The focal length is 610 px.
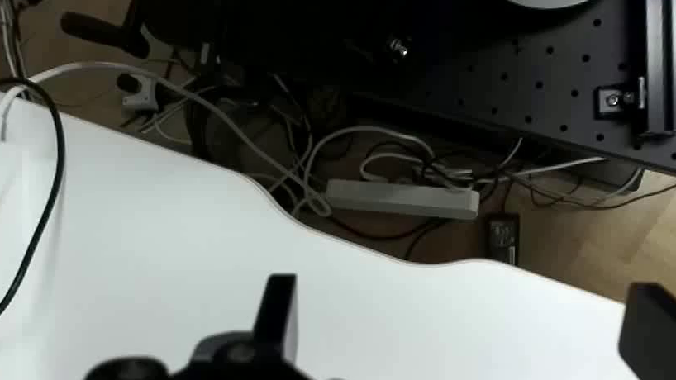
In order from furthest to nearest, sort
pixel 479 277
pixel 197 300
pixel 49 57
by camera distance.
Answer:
pixel 49 57 > pixel 197 300 > pixel 479 277

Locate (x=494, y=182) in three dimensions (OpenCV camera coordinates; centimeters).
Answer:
(32.3, -1.4, 124.6)

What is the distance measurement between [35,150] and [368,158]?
769 mm

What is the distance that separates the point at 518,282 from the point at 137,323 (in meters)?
0.39

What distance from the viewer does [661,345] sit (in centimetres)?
13.8

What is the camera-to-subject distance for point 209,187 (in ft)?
2.02

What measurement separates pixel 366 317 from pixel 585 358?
20.1cm

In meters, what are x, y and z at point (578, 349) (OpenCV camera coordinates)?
(0.216, 0.144, 0.532)

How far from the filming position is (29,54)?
167.6 centimetres

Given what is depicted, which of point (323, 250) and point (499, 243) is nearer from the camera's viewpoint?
point (323, 250)

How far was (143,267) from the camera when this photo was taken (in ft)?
2.06

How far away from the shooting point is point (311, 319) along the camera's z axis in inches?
23.08

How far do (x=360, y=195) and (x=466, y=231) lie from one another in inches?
9.49

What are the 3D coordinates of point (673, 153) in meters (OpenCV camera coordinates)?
(0.289, -0.031, 0.521)

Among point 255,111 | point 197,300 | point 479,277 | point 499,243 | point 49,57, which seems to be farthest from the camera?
point 49,57

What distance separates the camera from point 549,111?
55.8 cm

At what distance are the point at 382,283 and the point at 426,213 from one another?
0.69 m

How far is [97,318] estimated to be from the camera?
0.64 meters

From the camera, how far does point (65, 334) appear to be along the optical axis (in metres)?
0.65

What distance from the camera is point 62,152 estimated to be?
640 mm

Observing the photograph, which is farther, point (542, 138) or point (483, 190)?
point (483, 190)

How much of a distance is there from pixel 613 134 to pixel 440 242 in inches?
31.21

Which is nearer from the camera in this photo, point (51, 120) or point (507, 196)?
point (51, 120)
